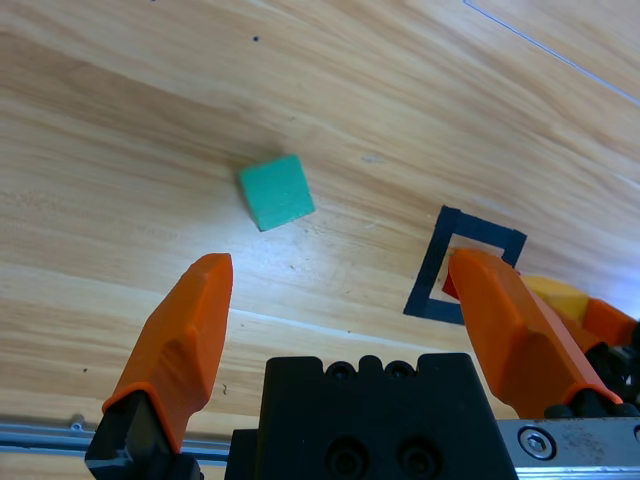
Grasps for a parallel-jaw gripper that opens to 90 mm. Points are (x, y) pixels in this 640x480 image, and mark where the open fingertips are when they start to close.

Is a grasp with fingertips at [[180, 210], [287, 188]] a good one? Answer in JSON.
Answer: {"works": false, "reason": "finger_hits_object"}

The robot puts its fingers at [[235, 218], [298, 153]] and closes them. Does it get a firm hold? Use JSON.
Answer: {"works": true}

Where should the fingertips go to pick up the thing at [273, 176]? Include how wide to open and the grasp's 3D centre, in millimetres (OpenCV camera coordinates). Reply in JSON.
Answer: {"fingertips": [[229, 203], [311, 175]], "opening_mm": 63, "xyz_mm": [-35, -39, 285]}

